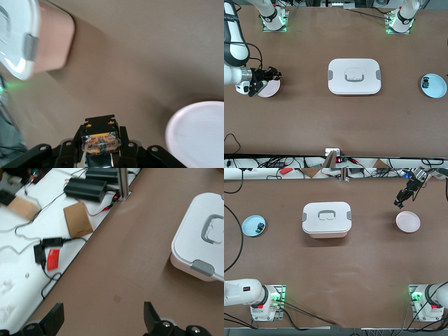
At what distance from the camera does pixel (x=67, y=21) appear? No need to be exact.
397 millimetres
Which is further off, pixel (x=81, y=43) or the orange switch at pixel (x=100, y=144)?
pixel (x=81, y=43)
Camera-to-pixel (x=182, y=123) range? No need to be exact.
304 millimetres
How far is pixel (x=140, y=139) from me, looking through this camera? No need to be exact.
373 millimetres
